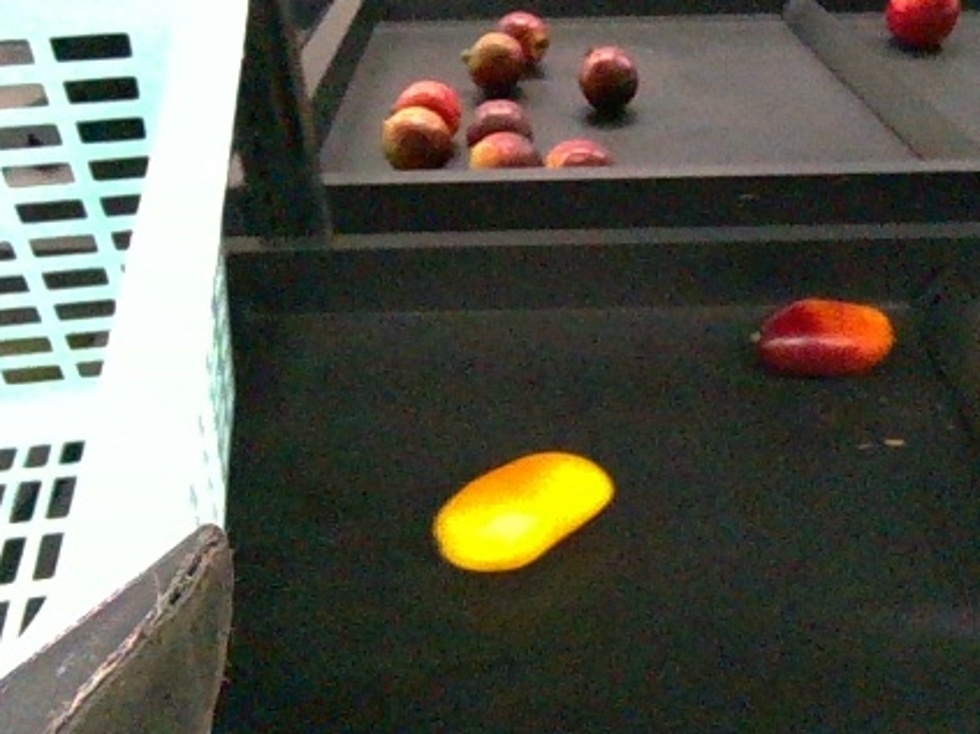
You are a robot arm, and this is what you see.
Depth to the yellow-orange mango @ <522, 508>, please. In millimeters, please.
Roughly 574 mm.
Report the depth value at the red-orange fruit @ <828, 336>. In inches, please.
The camera is 28.6 in from the red-orange fruit @ <828, 336>.
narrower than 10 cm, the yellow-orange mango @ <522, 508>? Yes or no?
yes
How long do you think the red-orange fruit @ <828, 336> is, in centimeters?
Best guess, 10.5 cm.
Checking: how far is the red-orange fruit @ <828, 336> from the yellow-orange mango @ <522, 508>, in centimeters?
~30.4 cm
